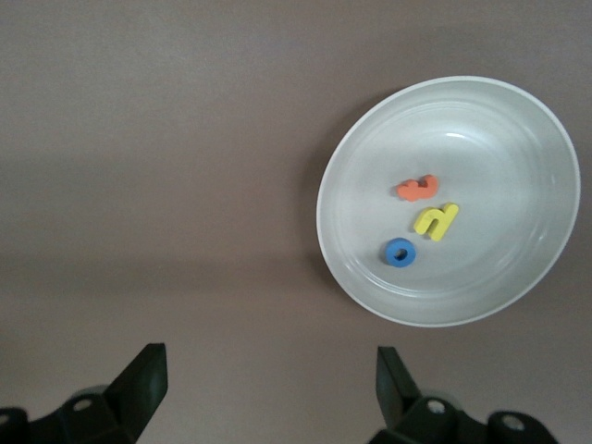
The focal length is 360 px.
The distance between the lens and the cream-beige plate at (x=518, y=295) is 29.2 cm.
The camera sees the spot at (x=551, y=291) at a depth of 31.6 cm.
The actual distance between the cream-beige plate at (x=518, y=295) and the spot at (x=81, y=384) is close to 42.4 cm.
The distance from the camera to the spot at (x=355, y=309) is 32.8 cm.
